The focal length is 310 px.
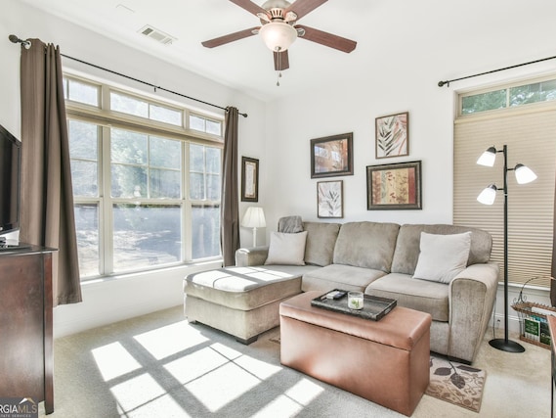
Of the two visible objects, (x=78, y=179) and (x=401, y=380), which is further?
(x=78, y=179)

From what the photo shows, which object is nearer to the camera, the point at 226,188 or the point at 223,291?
the point at 223,291

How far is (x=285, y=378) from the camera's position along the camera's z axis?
2036 millimetres

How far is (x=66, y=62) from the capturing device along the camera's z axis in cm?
277

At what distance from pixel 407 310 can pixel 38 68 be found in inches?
131

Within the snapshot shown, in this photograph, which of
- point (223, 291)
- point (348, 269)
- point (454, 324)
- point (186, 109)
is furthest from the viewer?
point (186, 109)

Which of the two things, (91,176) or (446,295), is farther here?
(91,176)

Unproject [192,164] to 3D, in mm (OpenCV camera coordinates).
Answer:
(-1069, -549, 3885)

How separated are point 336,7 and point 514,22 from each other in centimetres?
165

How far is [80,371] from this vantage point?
2172 millimetres

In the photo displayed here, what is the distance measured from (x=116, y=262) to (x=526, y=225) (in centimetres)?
400

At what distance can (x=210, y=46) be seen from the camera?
8.06 ft

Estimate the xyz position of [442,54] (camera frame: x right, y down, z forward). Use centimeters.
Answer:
(172, -162, 316)

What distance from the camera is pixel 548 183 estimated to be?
2.63 metres

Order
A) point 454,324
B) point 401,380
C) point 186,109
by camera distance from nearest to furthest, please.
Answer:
point 401,380 < point 454,324 < point 186,109

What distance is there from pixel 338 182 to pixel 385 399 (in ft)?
8.75

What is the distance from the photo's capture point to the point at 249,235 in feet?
14.8

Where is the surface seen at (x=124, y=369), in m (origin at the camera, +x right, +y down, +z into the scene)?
(-1.07, 1.12, 2.18)

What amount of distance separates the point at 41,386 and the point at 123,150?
2235mm

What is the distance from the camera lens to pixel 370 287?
2.58 metres

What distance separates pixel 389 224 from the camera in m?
3.35

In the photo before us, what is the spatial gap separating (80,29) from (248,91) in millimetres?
2053

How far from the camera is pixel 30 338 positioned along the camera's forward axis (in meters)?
1.66
